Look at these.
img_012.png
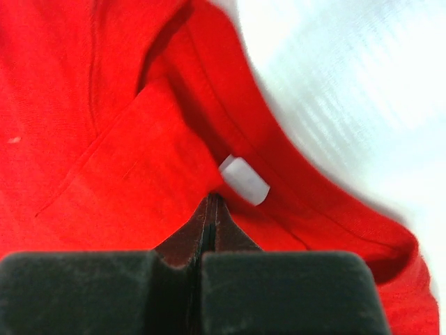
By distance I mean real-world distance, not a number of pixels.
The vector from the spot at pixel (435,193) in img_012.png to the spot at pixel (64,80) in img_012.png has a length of 18.4 cm.
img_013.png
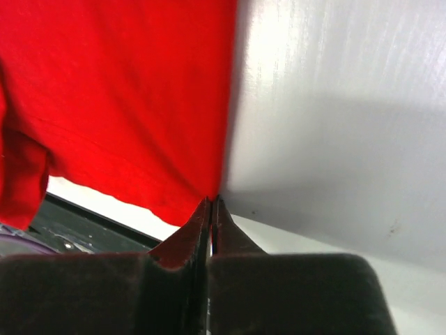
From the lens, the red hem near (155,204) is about 17.2 cm away.
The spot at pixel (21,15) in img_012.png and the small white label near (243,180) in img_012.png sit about 13.0 cm from each other.
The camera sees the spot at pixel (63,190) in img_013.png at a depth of 24.3 cm.
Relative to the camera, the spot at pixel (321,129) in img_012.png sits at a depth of 11.5 cm.
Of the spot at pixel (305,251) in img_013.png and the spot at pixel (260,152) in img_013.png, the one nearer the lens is the spot at pixel (260,152) in img_013.png.
